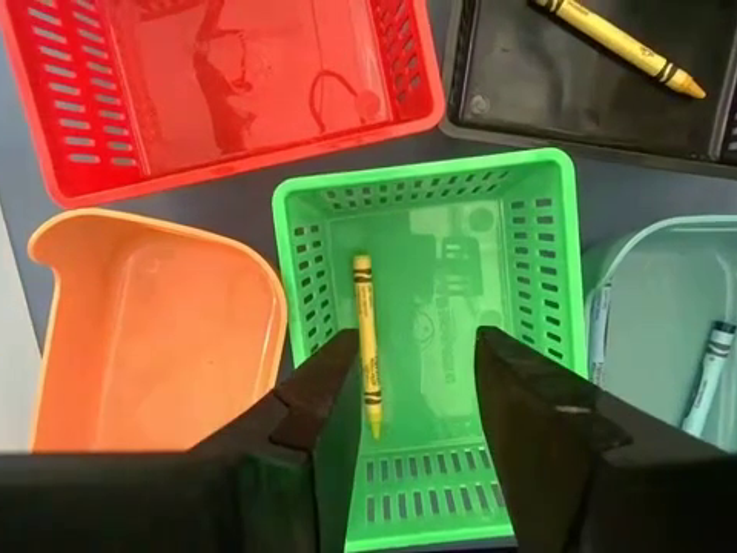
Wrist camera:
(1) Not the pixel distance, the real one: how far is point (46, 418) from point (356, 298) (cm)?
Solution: 14.7
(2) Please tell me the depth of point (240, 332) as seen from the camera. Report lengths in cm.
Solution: 24.6
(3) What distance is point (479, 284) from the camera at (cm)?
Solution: 24.4
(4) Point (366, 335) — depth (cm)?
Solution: 24.1
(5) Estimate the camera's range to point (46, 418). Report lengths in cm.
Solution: 21.9
